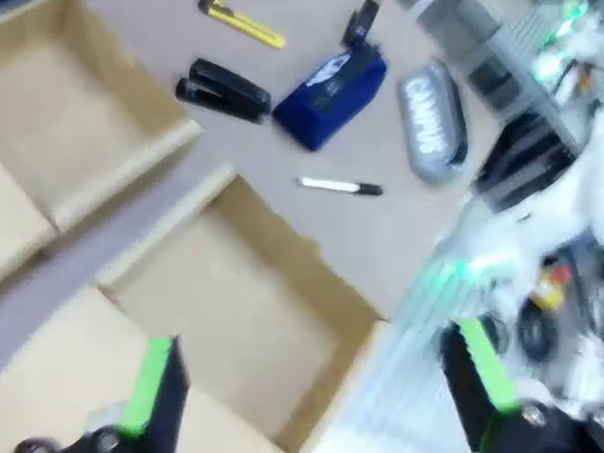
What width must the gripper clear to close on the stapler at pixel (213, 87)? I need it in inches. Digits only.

2.0

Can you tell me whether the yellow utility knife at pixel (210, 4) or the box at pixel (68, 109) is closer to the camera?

box

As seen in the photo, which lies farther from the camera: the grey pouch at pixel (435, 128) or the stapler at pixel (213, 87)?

grey pouch

